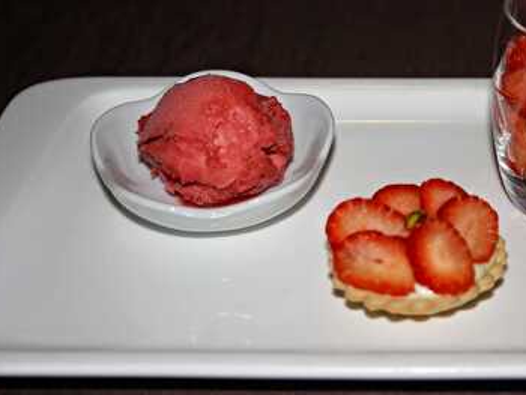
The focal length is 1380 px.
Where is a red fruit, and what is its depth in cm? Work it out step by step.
Position in the image: (374, 263)
Edge pixels: (334, 248), (414, 278)
Size in the image = √((414 - 334)² + (278 - 248)²) = 85 px
True size ≈ 3.0 cm
Depth = focal length · true size / size in the image = 1380 · 3.0 / 85 = 48.7 cm
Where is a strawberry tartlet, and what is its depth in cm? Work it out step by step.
Position in the image: (415, 248)
Edge pixels: (331, 253), (504, 244)
Size in the image = √((504 - 331)² + (253 - 244)²) = 173 px
True size ≈ 6.1 cm
Depth = focal length · true size / size in the image = 1380 · 6.1 / 173 = 48.7 cm
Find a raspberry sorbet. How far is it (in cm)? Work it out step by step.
Position in the image: (215, 140)
Edge pixels: (139, 137), (292, 144)
Size in the image = √((292 - 139)² + (144 - 137)²) = 153 px
True size ≈ 6.0 cm
Depth = focal length · true size / size in the image = 1380 · 6.0 / 153 = 54.1 cm
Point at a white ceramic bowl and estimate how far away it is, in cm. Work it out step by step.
Position in the image: (212, 218)
Edge pixels: (101, 173), (326, 155)
Size in the image = √((326 - 101)² + (173 - 155)²) = 226 px
True size ≈ 8.9 cm
Depth = focal length · true size / size in the image = 1380 · 8.9 / 226 = 54.3 cm
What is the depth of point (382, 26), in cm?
71.8
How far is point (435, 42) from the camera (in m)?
0.698
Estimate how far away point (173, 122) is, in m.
0.540
